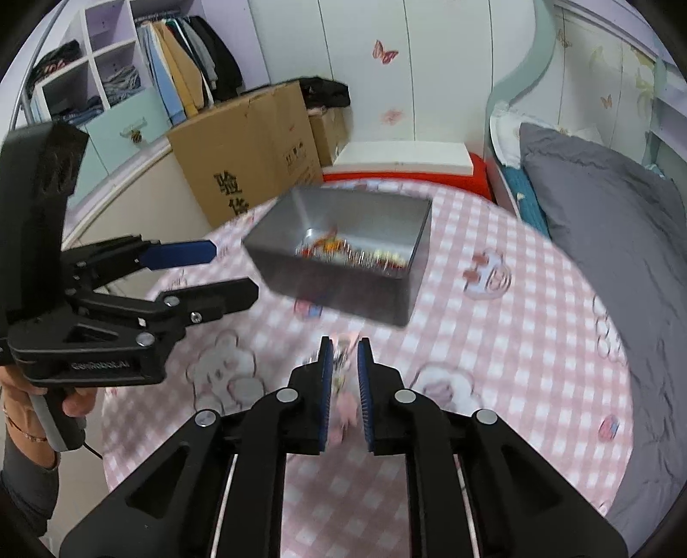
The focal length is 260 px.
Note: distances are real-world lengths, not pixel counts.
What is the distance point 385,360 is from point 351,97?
1347 millimetres

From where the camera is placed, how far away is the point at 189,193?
0.93 metres

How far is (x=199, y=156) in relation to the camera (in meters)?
0.77

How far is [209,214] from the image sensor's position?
101.4 centimetres

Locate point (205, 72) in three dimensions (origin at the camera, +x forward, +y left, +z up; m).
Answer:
(0.810, 0.622, 0.946)

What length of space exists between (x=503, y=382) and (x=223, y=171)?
37.58 inches

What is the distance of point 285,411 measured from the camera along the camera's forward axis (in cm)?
7.1

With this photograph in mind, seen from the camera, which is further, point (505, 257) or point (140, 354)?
point (505, 257)

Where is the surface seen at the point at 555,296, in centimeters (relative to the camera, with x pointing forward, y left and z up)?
(19.5, -20.5, -1.6)

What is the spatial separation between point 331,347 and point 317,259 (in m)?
0.08

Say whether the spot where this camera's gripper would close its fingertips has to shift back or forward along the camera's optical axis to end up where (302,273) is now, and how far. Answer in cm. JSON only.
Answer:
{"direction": "forward", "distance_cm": 7.5}

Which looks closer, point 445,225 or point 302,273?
point 302,273

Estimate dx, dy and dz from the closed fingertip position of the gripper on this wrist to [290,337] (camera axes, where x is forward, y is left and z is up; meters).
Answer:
(0.093, 0.046, -0.013)

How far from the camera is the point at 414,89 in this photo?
1002 millimetres

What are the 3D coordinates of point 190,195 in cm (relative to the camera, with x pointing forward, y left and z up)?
(93.6, 62.8, 35.0)

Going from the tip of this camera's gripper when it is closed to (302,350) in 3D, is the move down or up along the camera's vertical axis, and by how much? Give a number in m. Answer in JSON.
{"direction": "down", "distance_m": 0.021}

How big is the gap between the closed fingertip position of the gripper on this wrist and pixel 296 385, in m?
0.04

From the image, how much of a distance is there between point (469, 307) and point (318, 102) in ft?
3.58

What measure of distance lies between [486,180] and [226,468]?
4.076 ft

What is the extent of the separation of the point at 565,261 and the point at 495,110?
3.756ft

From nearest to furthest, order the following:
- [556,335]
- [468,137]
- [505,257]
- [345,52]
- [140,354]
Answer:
1. [140,354]
2. [556,335]
3. [505,257]
4. [345,52]
5. [468,137]

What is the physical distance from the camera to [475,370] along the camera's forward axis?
0.568ft

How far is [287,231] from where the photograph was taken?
26.9 cm

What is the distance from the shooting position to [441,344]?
7.61 inches

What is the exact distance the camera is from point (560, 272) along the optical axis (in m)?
0.21

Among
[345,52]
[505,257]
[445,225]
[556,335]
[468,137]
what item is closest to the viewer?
[556,335]

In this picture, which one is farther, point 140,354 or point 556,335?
point 556,335
